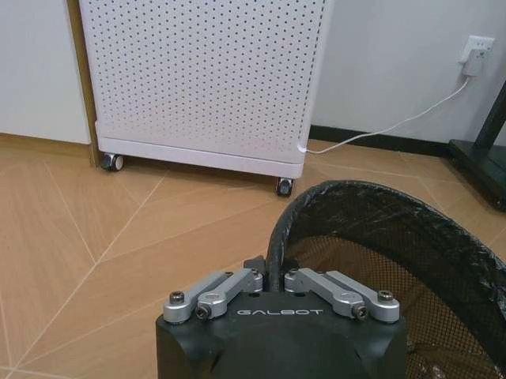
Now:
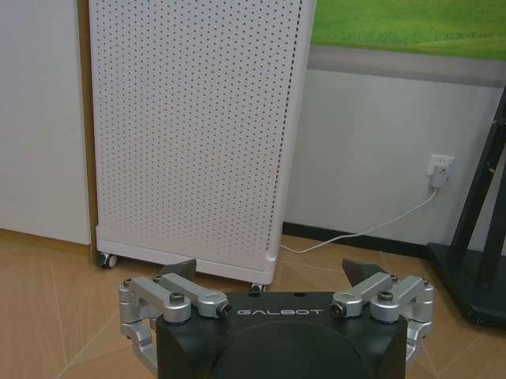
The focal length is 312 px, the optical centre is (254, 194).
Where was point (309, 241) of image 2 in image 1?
[324, 142]
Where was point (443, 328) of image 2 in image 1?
[475, 216]
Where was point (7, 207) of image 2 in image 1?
out of view
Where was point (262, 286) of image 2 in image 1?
[291, 180]
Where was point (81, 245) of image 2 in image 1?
[80, 145]
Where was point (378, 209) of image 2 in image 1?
[401, 105]
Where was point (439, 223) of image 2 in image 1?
[465, 118]
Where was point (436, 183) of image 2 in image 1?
[470, 70]
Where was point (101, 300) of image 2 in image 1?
[115, 201]
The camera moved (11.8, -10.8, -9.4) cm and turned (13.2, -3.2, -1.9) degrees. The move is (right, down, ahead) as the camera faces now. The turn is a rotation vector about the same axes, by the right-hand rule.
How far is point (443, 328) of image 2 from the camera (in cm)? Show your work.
Match in image 1: (475, 216)
Lens distortion: small
Without the rotation = (475, 216) rotated by (-13.2, 3.2, 1.9) degrees = (512, 302)
Parallax in x = 512 - 443 = 69 px
Pixels from centre = 512 - 254 = 258 px
Depth = (focal length × move right - pixels from centre × move ahead) / parallax = (312 × 11.8 - 258 × (-9.4)) / 69 = (3681.6 - (-2425.2)) / 69 = 6106.8 / 69 = 88.5 cm
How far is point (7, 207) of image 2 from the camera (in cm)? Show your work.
Match in image 1: out of view, so can't triangulate
Depth ≈ 96.4 cm
